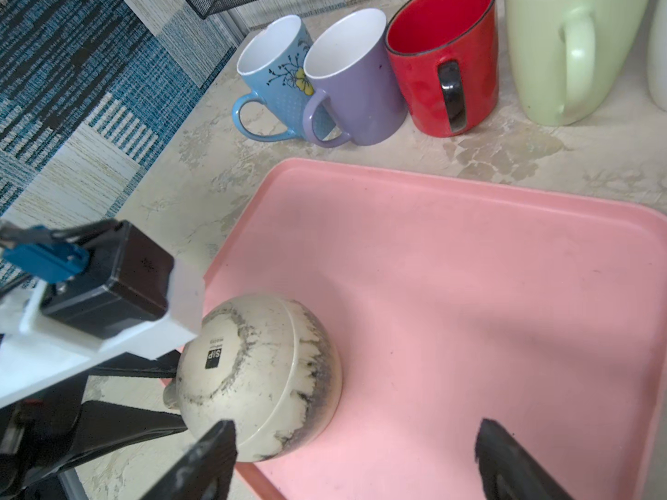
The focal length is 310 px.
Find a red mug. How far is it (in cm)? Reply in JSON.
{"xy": [443, 27], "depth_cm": 28.6}
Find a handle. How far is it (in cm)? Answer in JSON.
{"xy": [252, 97], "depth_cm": 33.0}
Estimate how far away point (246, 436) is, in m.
0.168
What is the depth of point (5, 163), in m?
0.496
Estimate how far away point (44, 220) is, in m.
0.546
